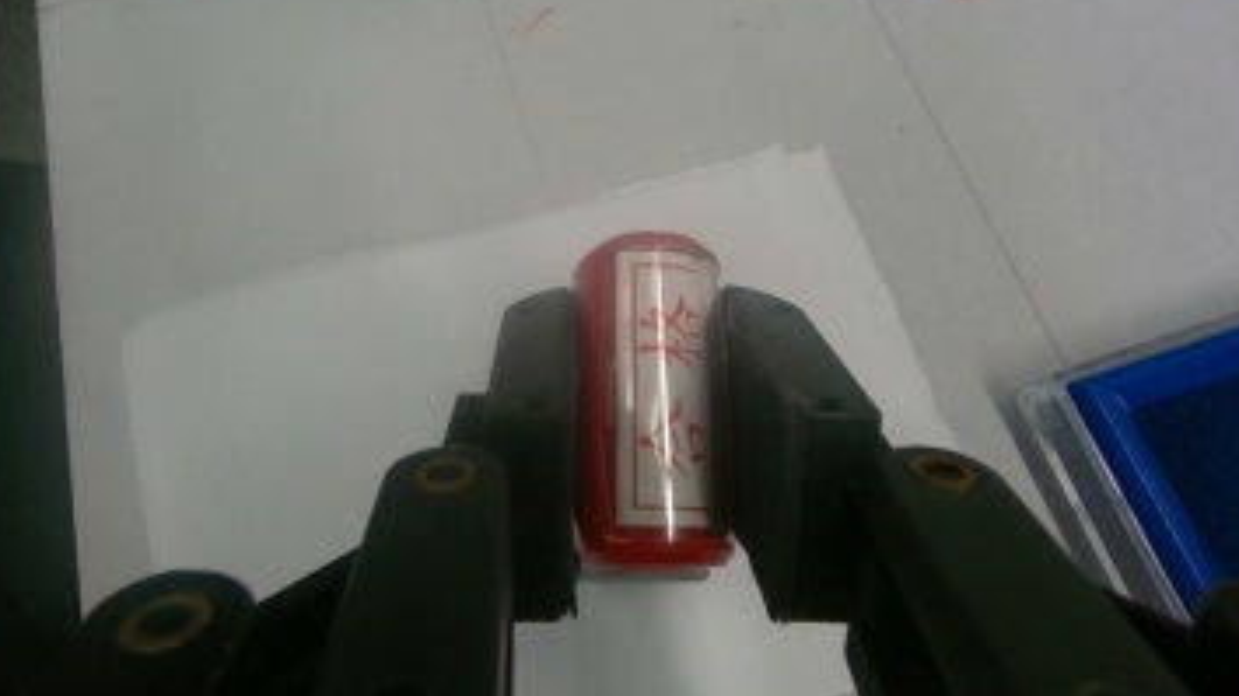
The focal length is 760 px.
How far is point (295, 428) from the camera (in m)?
0.15
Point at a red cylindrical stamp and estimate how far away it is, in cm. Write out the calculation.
Location: (649, 515)
Edge pixels: (639, 236), (656, 568)
Size in the image = √((656 - 639)² + (568 - 236)²) = 332 px
Real size ≈ 4.2 cm
Distance = focal length × real size / size in the image = 760 × 4.2 / 332 = 9.6 cm
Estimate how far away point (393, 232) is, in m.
0.17
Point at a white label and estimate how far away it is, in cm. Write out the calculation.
Location: (666, 281)
Edge pixels: (661, 526), (666, 253)
Size in the image = √((666 - 661)² + (526 - 253)²) = 273 px
Real size ≈ 3.4 cm
Distance = focal length × real size / size in the image = 760 × 3.4 / 273 = 9.5 cm
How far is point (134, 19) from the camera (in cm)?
18.5
